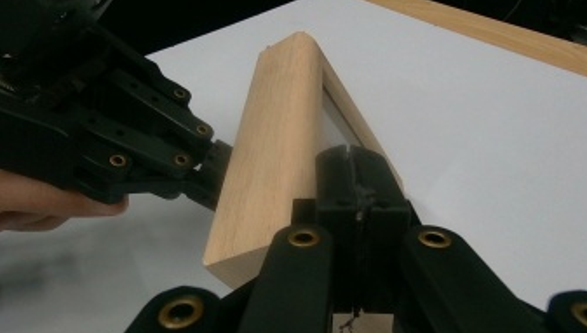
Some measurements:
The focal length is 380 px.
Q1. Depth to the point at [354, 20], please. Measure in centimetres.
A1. 46.7cm

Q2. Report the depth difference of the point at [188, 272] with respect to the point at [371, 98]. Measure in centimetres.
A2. -10.9cm

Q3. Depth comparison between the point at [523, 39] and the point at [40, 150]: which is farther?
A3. the point at [523, 39]

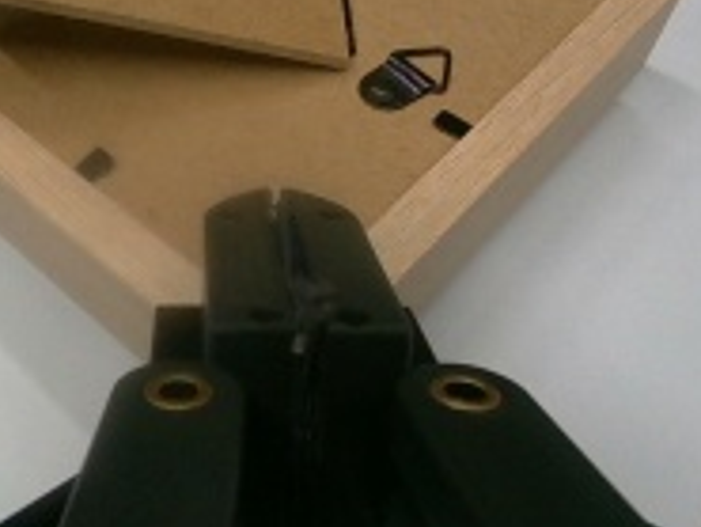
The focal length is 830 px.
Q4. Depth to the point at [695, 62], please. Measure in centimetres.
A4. 20.3cm

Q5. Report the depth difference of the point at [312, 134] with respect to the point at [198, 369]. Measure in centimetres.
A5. 6.5cm

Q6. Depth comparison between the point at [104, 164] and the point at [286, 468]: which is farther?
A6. the point at [104, 164]

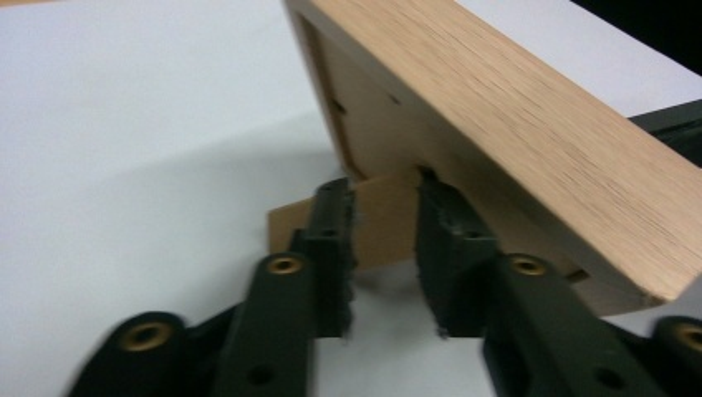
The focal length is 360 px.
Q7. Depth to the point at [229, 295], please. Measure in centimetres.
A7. 15.4cm

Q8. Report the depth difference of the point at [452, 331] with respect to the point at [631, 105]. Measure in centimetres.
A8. -23.2cm

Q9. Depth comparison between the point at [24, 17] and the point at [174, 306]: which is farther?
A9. the point at [24, 17]

